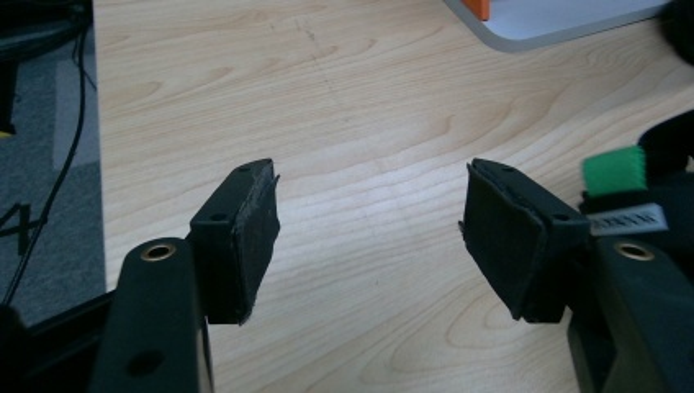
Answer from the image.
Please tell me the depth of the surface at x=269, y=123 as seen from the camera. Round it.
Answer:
about 0.24 m
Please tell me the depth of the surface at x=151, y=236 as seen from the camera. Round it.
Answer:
about 0.19 m
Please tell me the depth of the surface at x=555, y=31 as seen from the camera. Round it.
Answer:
about 0.29 m
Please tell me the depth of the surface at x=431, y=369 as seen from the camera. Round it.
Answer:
about 0.16 m
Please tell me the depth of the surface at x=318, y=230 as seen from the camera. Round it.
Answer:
about 0.20 m
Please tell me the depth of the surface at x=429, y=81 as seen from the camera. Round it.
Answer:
about 0.27 m
